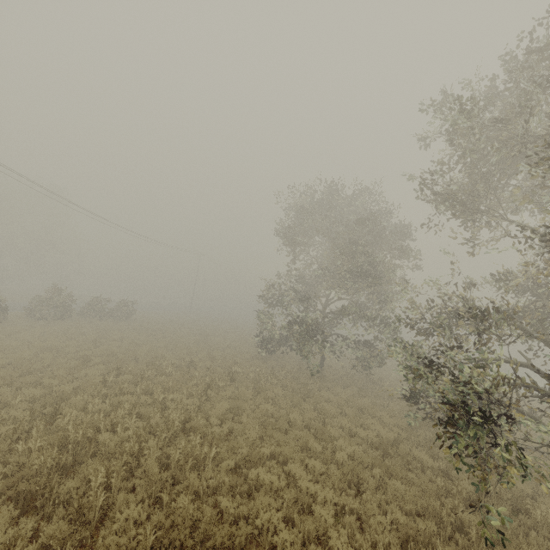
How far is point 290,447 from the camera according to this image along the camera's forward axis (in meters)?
9.02

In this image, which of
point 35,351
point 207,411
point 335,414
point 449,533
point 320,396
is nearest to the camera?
point 449,533

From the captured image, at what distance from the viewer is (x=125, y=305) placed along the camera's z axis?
31.7m

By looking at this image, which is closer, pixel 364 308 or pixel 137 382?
pixel 137 382

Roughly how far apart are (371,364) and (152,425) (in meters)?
13.8

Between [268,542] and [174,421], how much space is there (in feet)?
15.3

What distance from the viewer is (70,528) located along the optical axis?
17.1 feet

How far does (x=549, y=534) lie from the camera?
6.99 meters

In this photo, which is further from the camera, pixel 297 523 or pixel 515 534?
pixel 515 534

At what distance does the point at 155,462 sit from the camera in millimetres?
7027

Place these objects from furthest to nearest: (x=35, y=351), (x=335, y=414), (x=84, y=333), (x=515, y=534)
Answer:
(x=84, y=333)
(x=35, y=351)
(x=335, y=414)
(x=515, y=534)

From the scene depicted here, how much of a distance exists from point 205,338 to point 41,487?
2160cm

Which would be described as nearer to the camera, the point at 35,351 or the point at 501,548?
the point at 501,548

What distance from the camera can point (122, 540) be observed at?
15.8 ft

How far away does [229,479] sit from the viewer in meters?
7.20

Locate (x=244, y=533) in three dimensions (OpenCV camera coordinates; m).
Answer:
(-0.60, 5.11, 5.44)

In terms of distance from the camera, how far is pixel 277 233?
2261 centimetres

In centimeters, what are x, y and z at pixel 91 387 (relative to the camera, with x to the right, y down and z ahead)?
(-772, 472, 1158)

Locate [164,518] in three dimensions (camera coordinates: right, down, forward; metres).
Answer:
(-2.14, 4.72, 5.33)

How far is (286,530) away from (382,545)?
2.29 meters

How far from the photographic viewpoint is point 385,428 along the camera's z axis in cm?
1141
